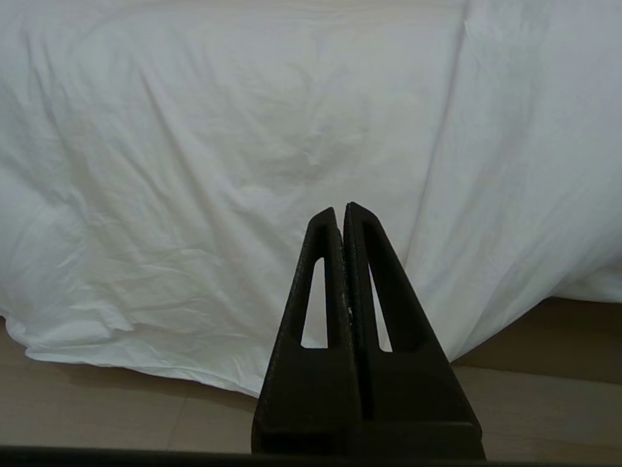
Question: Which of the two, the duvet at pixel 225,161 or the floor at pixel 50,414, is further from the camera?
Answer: The floor.

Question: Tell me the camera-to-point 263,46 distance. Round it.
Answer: 49 centimetres.

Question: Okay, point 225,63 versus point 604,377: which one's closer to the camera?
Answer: Point 225,63.

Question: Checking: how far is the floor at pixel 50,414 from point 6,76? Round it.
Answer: 57 centimetres.

